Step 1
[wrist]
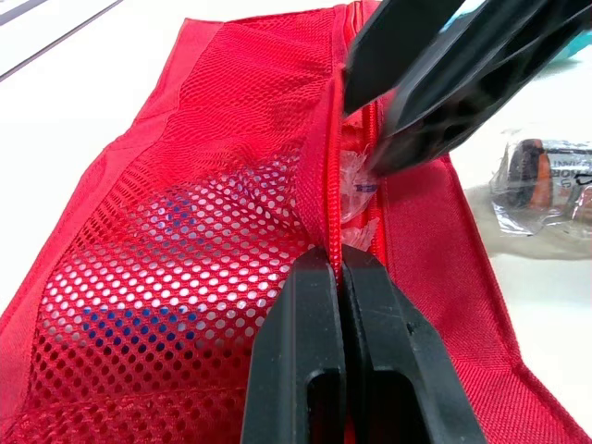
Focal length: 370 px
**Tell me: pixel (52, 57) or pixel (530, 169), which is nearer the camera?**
pixel (530, 169)

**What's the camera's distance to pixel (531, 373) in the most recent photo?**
0.098 metres

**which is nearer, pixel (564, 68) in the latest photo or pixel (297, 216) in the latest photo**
pixel (297, 216) in the latest photo

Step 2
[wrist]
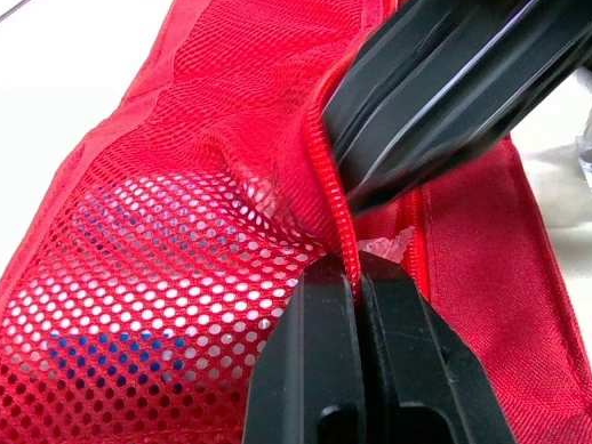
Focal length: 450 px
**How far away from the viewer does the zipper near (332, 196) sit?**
0.087 metres

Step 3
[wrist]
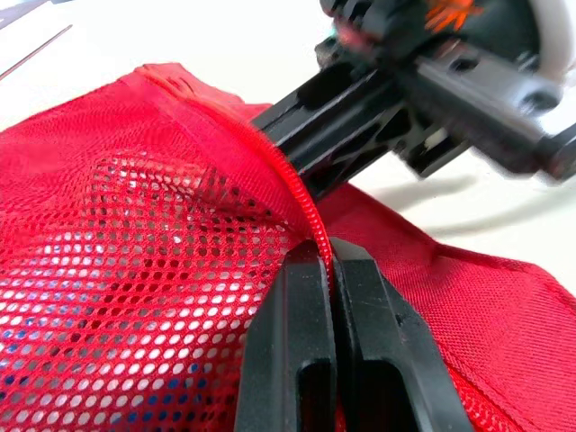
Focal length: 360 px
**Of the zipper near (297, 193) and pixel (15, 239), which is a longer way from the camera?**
pixel (15, 239)

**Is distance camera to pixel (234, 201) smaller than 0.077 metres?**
nope

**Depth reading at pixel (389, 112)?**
0.097 metres

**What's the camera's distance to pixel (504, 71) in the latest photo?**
0.074 metres

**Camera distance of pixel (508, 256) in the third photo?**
0.114 metres

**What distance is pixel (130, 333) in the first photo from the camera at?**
0.102 metres

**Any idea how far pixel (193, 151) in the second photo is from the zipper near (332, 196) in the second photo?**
0.070 metres

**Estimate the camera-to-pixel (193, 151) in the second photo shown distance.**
0.143 metres

